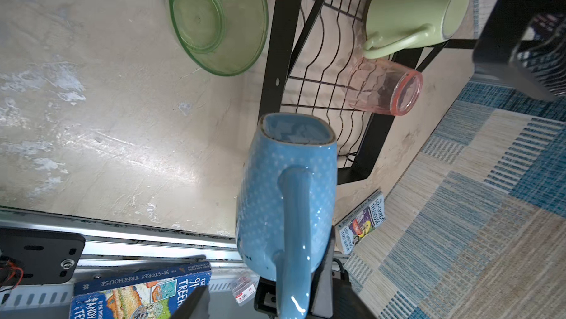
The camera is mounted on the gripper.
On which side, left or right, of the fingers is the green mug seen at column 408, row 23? right
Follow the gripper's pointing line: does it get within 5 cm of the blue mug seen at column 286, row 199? yes
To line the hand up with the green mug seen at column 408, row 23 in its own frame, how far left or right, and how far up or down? 18.6 cm right, then 13.9 cm up
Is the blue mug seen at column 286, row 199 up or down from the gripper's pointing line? up
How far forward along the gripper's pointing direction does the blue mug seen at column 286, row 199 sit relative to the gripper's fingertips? 3.4 cm
